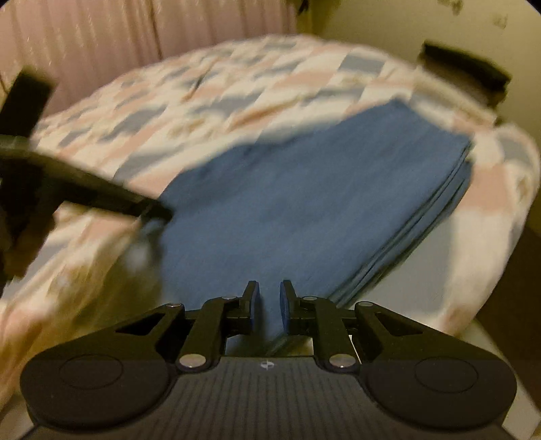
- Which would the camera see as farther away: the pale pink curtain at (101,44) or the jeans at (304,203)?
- the pale pink curtain
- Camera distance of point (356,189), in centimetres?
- approx. 26.0 centimetres
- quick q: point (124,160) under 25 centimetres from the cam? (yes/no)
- no
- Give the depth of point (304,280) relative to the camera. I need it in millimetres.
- approx. 190 millimetres
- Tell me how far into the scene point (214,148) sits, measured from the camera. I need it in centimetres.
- approx. 38.1 centimetres
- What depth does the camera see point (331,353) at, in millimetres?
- approx. 59 millimetres
